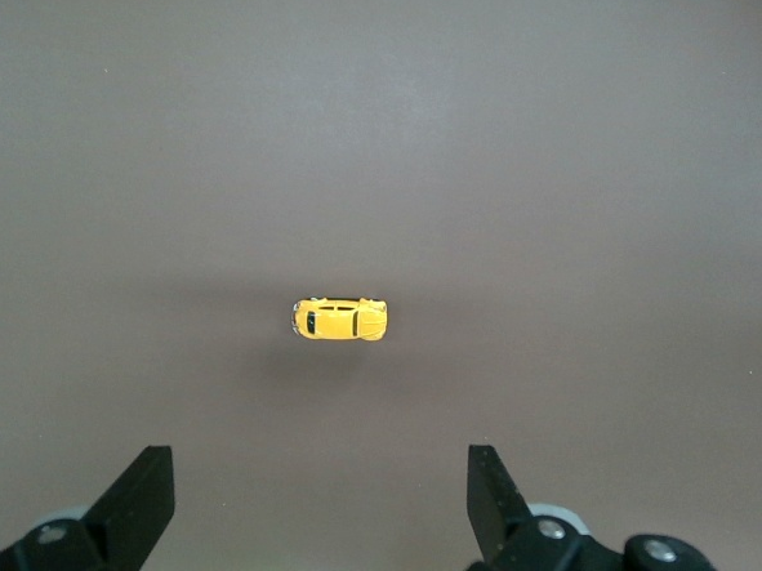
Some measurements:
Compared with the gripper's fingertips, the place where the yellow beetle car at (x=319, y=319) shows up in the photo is higher.
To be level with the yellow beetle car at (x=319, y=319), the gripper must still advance 395 mm.
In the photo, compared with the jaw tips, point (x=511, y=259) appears higher.
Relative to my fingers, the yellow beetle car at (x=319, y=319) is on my left.
